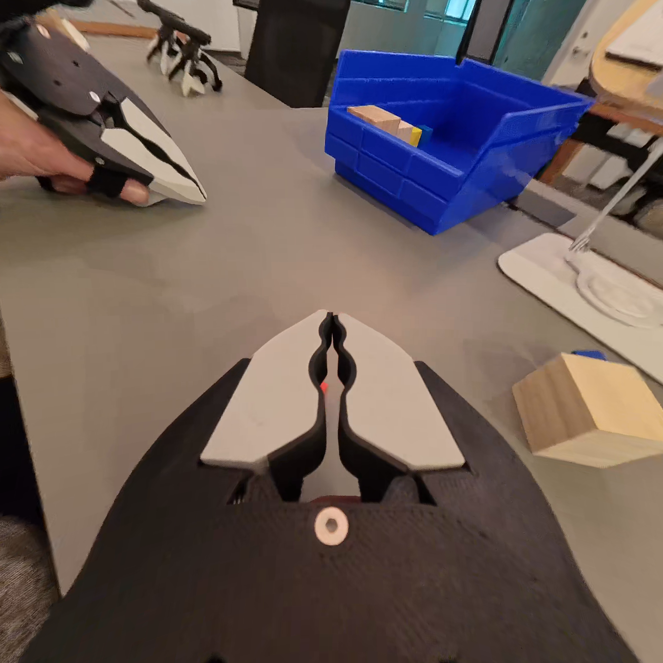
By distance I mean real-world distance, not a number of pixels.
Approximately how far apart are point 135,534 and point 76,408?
158 mm

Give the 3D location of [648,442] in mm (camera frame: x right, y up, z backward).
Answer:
(173, -60, -152)

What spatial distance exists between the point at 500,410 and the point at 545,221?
37.0cm

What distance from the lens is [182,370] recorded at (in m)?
0.187

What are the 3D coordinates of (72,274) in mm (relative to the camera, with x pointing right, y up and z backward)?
(-207, 46, -222)

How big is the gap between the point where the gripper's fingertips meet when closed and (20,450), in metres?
0.317

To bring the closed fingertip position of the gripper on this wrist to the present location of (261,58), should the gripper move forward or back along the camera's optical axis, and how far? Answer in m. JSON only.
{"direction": "forward", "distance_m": 0.869}

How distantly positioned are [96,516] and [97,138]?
0.866ft

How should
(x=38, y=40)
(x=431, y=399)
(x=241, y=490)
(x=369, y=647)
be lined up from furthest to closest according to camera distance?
(x=38, y=40)
(x=431, y=399)
(x=241, y=490)
(x=369, y=647)

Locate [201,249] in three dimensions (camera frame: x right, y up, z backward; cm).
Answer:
(-12.4, 7.8, -26.4)

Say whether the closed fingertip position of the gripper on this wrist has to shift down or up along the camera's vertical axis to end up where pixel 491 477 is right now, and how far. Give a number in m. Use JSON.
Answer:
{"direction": "down", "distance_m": 0.040}

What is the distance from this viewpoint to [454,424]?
0.244 feet

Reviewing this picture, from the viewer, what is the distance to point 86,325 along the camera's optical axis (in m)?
0.197

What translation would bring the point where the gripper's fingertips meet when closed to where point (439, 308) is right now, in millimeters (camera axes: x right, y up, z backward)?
(103, 14, -120)

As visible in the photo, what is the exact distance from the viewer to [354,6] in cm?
376.3

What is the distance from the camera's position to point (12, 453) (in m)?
0.244

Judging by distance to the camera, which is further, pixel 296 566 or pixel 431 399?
pixel 431 399

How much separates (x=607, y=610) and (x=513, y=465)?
0.166 metres

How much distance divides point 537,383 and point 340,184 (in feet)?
1.122

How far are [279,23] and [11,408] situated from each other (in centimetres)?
130.2

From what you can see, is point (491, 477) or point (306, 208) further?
point (306, 208)

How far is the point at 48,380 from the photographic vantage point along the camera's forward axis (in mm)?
170

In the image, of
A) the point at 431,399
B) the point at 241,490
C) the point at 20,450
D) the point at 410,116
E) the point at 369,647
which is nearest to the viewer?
the point at 369,647

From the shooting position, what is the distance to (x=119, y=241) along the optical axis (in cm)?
25.4

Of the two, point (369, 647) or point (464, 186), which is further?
point (464, 186)

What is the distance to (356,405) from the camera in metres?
0.079

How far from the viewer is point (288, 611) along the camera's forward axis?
1.61 inches
